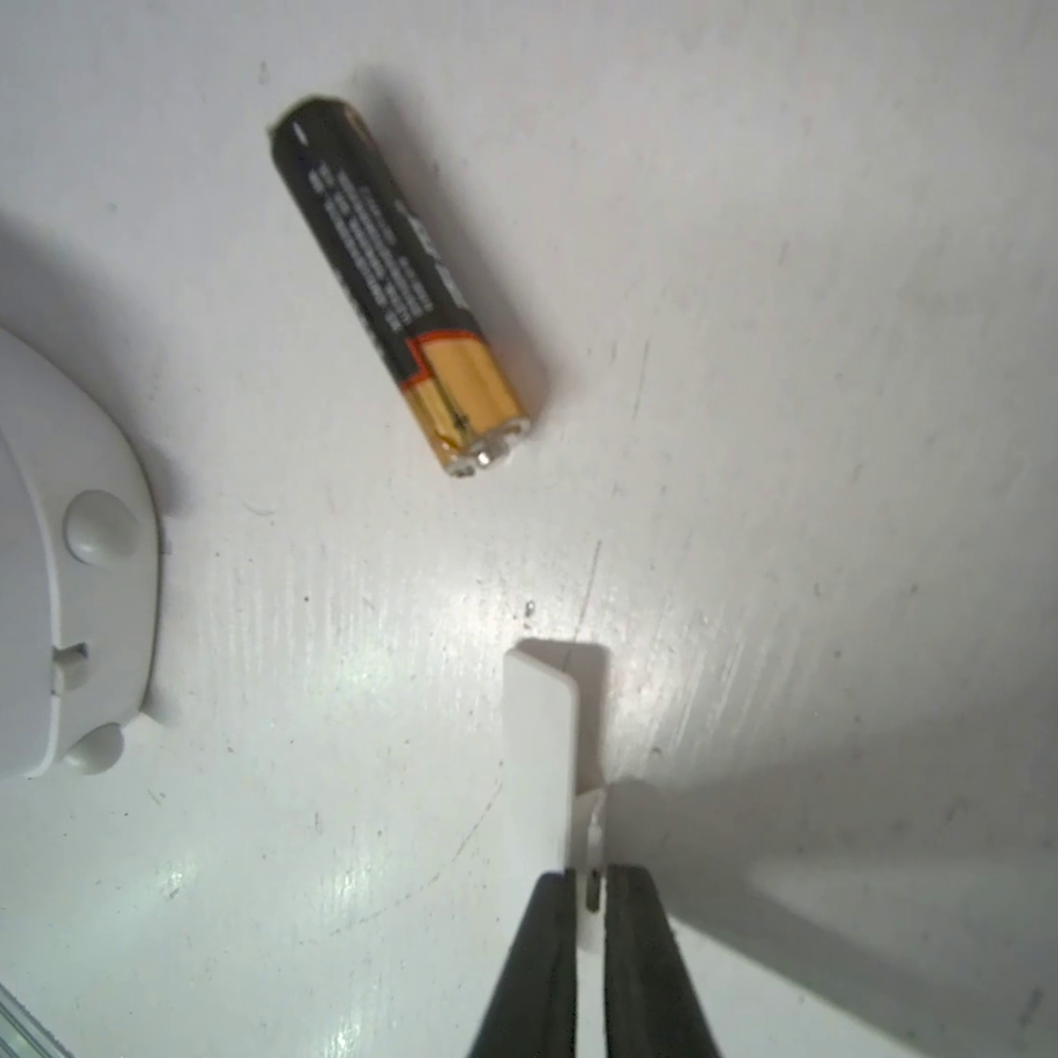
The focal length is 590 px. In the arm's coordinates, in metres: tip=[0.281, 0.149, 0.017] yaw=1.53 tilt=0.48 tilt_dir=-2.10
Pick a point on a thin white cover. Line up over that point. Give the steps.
Thin white cover: pixel (543, 724)
Where the gripper would land: (565, 869)
Offset right in the picture ~ -0.004 m
Offset up in the picture ~ 0.024 m
Picture right, in the arm's axes = (cos(yaw), sin(yaw)) = (cos(1.53), sin(1.53)) = (0.041, 0.999)
Picture up, in the arm's axes = (-sin(yaw), cos(yaw)) = (-0.999, 0.041)
Move = offset right * picture right + offset up * picture up = -0.004 * (0.041, 0.999) + 0.024 * (-0.999, 0.041) = (-0.024, -0.003) m
Target = tip + move = (0.281, 0.149) + (-0.024, -0.003) = (0.257, 0.146) m
Length of the move = sqrt((-0.024)**2 + (-0.003)**2) = 0.024 m
Lined up to begin with (within 0.02 m)? 0.024 >= 0.02, so no
